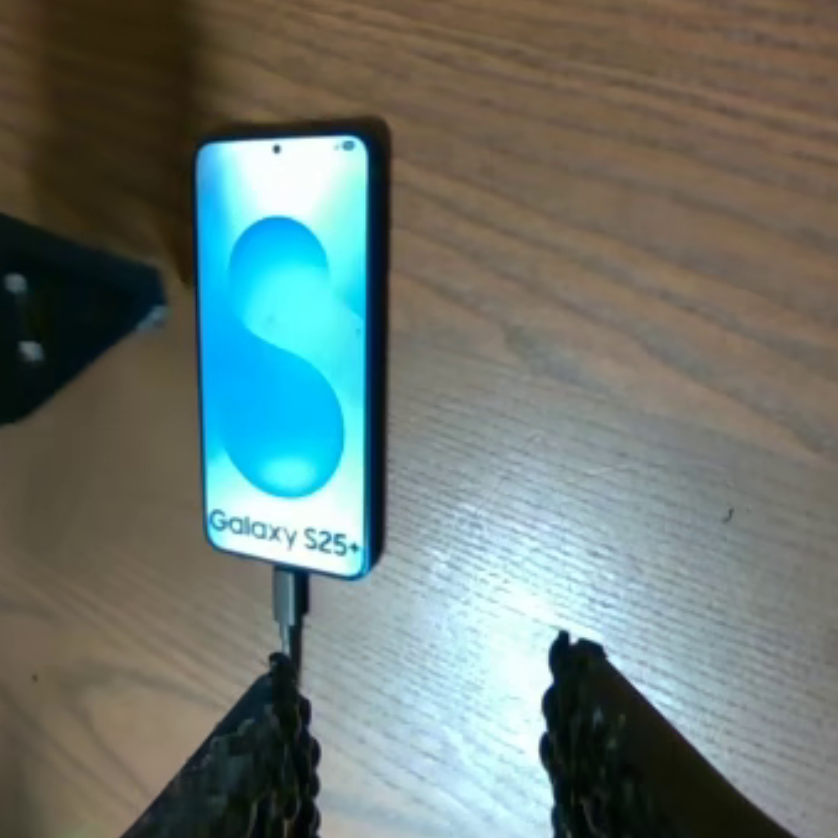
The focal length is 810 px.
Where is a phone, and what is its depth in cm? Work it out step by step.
Location: (292, 179)
Opposite edges: (291, 127), (291, 567)
Apparent span = 567 - 127 = 440 px
Real span ≈ 15.8 cm
Distance from the camera = focal length * real span / apparent span = 810 * 15.8 / 440 = 29.1 cm
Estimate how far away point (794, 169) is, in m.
0.217
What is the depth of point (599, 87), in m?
0.234
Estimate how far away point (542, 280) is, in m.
0.252
